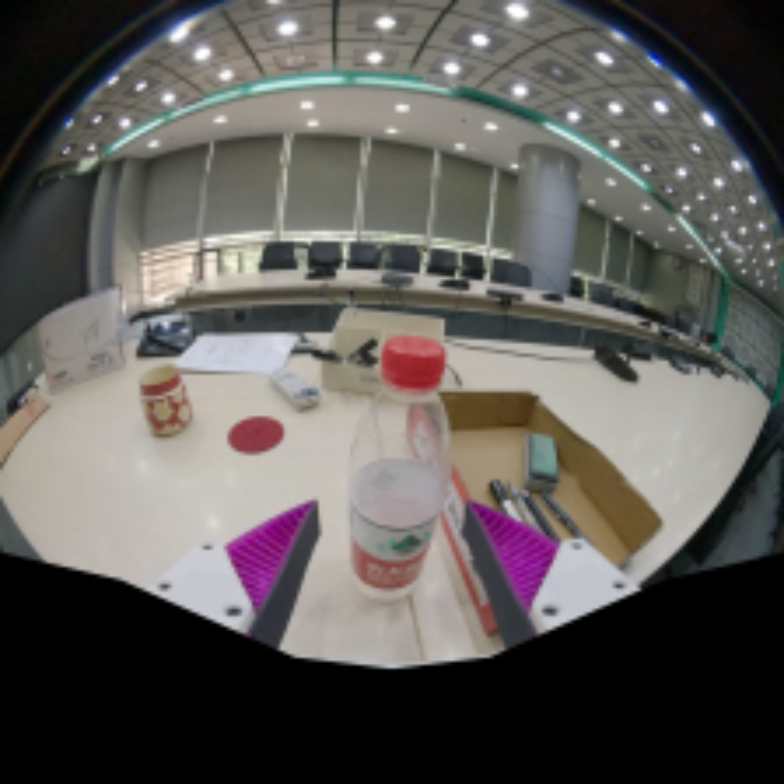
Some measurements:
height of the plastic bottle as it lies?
Roughly 22.5 cm

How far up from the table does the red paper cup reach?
Roughly 9.3 cm

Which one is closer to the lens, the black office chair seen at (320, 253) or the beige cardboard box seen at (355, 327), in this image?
The beige cardboard box

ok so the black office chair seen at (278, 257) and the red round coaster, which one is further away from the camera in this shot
The black office chair

